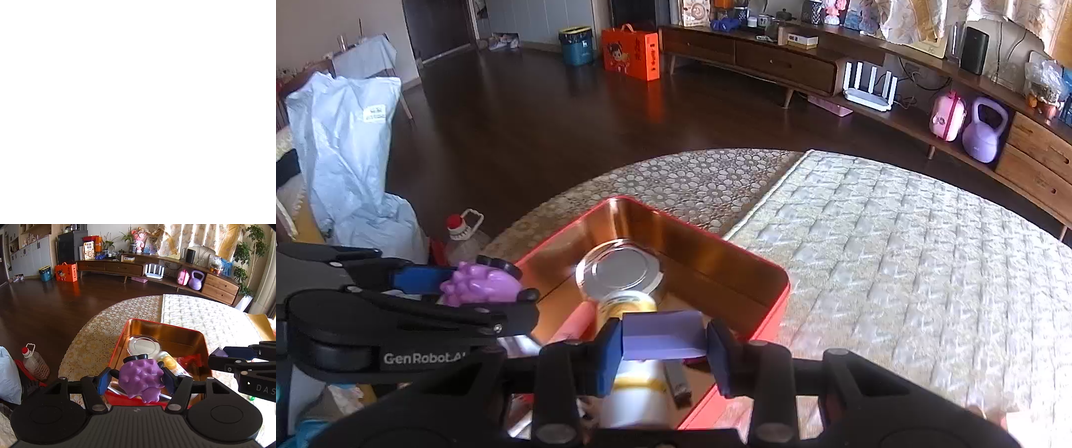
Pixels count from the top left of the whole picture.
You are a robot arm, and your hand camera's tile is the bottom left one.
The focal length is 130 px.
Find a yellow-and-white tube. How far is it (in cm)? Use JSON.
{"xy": [171, 363], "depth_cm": 22.2}
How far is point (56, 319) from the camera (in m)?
1.154
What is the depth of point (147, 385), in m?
0.124
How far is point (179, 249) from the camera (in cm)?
137.3
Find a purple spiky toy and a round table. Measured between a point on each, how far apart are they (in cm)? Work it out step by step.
Purple spiky toy: pixel (141, 377), depth ≈ 12.6 cm
Round table: pixel (96, 334), depth ≈ 34.1 cm
Offset across the image ≈ 12.4 cm
Depth offset = 34.1 − 12.6 = 21.5 cm
Distance = √(offset across the image² + depth offset²) = √(12.4² + 21.5²) = 24.8 cm
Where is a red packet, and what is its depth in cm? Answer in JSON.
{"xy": [189, 361], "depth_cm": 26.0}
